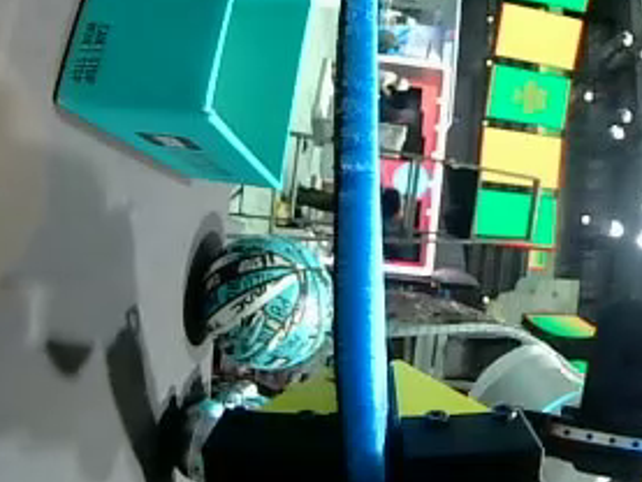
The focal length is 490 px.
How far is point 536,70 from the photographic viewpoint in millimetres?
6256

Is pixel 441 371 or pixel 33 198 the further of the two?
pixel 441 371

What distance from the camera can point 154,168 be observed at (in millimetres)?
584

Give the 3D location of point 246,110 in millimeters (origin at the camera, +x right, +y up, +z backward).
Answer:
(-113, 191, -707)

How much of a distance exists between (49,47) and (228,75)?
15.92 inches

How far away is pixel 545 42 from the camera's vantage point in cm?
607.9

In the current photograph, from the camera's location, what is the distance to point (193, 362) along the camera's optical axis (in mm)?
838

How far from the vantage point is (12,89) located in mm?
296

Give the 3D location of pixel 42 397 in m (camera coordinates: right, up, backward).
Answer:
(-0.254, -0.145, -0.376)

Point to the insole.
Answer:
[360,212]

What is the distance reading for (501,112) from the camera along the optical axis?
21.252ft

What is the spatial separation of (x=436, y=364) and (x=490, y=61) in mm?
5308

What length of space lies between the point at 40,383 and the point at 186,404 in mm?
460

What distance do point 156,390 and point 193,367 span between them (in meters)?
0.179

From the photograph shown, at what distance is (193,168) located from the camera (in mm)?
593

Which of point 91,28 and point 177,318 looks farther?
point 177,318

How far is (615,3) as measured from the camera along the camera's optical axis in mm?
5737

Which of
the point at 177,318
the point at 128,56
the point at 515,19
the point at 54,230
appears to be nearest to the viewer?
the point at 128,56
